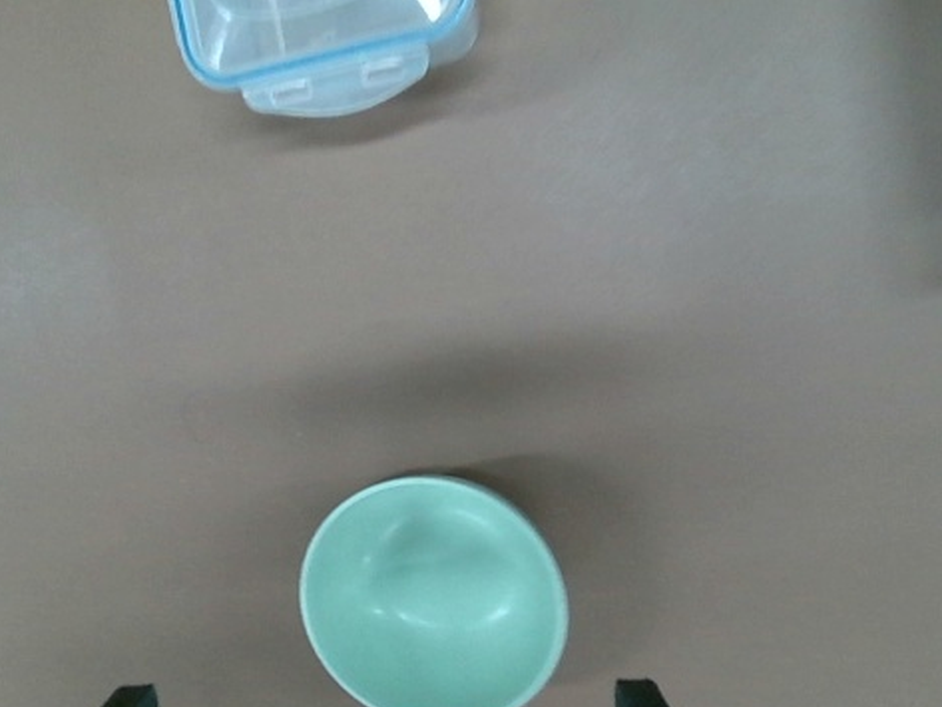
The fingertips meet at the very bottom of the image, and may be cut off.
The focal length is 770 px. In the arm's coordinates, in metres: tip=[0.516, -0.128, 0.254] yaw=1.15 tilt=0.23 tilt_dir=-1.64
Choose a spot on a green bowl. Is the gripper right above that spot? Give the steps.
Green bowl: pixel (431, 586)
Spot straight below the gripper: (517, 433)
Offset right in the image: about -0.048 m
Offset up in the image: about -0.089 m
Image right, in the arm's axes = (cos(yaw), sin(yaw)) = (cos(1.15), sin(1.15)) = (0.408, 0.913)
Image up, in the arm's axes = (-sin(yaw), cos(yaw)) = (-0.913, 0.408)
Move = offset right * image right + offset up * image up = -0.048 * (0.408, 0.913) + (-0.089) * (-0.913, 0.408) = (0.062, -0.080) m
Goal = tip + move = (0.516, -0.128) + (0.062, -0.080) = (0.578, -0.208) m
Length of the move = sqrt(0.062^2 + (-0.080)^2) = 0.101 m
Lined up (within 0.02 m)? 0.101 >= 0.02, so no
